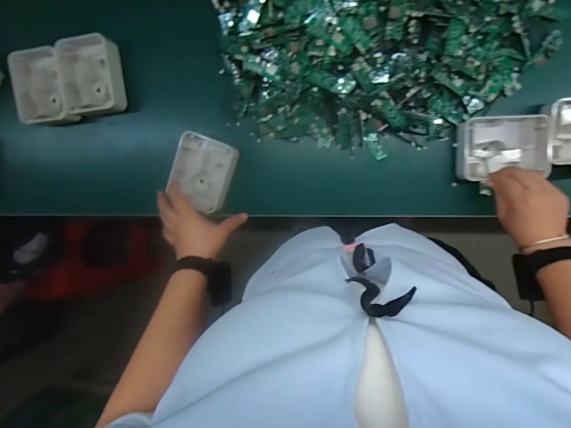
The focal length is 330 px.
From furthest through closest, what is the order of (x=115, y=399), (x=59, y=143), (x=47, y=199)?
(x=47, y=199) → (x=59, y=143) → (x=115, y=399)

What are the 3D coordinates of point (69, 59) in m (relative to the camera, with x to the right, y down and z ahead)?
(-0.374, -0.270, 0.604)

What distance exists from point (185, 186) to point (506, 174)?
534 millimetres

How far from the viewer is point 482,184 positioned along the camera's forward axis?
0.50 metres

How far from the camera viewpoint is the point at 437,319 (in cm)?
21.3

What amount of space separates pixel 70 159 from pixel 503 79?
87.3cm

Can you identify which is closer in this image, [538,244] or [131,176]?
[538,244]

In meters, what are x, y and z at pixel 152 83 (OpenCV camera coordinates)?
(-0.287, -0.284, 0.744)

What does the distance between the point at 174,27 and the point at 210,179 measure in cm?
38.1

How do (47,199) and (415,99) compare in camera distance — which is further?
(47,199)

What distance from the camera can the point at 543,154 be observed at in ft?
1.63

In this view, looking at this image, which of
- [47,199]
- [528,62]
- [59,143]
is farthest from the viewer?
[47,199]

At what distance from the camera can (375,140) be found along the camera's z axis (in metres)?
0.56

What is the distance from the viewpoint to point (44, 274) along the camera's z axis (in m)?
0.99

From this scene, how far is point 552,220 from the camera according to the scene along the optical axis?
43.6 centimetres

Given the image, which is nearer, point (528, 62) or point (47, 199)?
point (528, 62)

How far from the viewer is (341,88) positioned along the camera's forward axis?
51.4 cm

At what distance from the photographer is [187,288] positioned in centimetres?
47.4

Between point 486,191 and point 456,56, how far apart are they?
0.21 metres

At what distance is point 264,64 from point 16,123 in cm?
49.2

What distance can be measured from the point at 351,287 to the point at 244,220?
1.187 ft

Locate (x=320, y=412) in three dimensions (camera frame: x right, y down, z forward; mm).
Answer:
(19, 105, 175)

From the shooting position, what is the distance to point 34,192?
77.9cm
